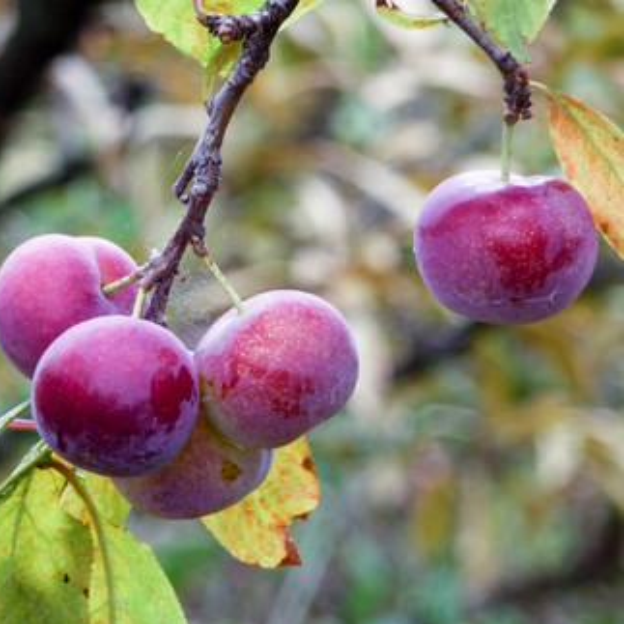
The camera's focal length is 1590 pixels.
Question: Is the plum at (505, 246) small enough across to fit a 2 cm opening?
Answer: No

